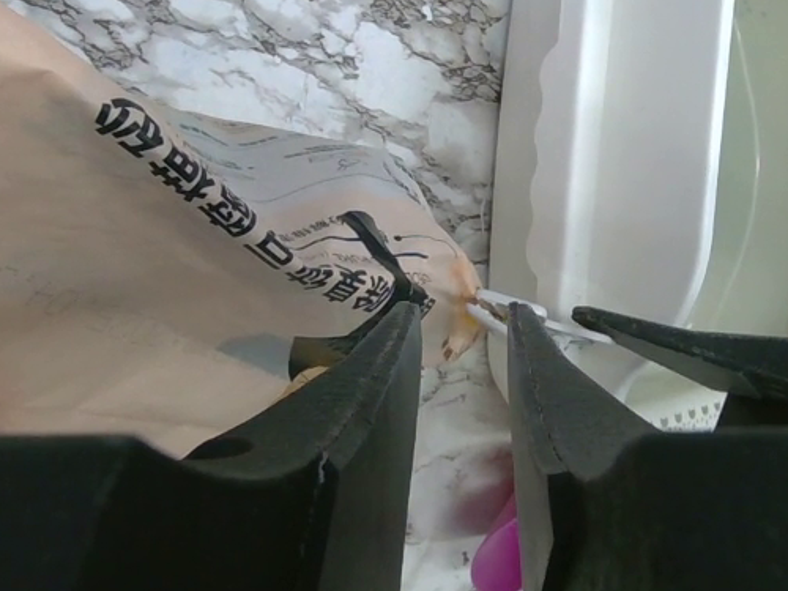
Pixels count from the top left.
Robot, is the bag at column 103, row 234 under 2 inches from your finger tips? Yes or no?
Answer: No.
